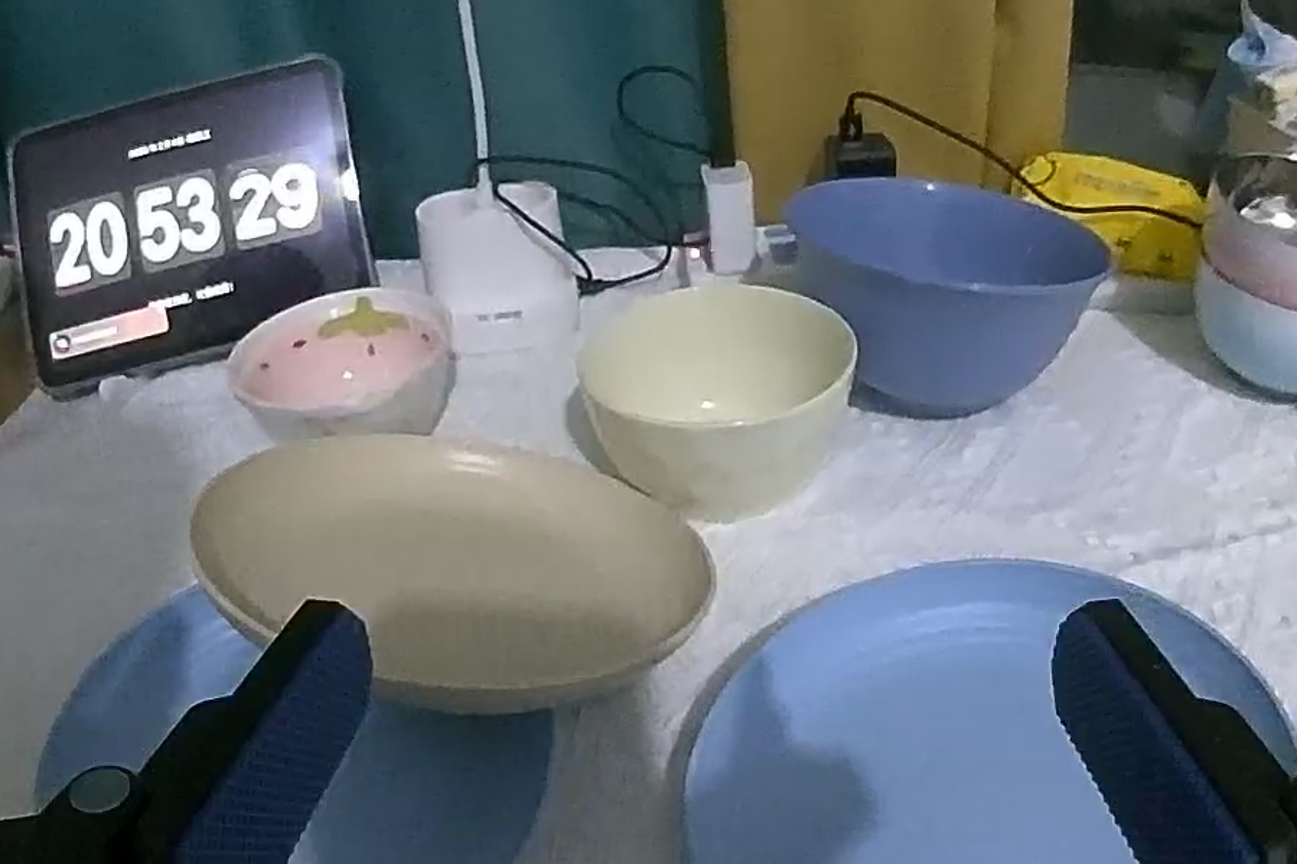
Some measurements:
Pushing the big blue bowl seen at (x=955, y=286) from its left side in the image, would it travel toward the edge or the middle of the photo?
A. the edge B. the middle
A
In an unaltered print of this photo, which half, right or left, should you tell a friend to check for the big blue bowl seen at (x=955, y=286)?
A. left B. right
B
